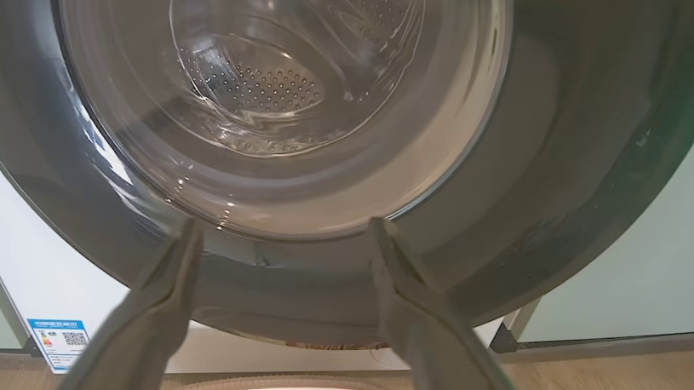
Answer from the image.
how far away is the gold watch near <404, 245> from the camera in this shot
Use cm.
not in the image
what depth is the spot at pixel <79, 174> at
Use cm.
34.3 cm
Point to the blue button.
blue button not visible
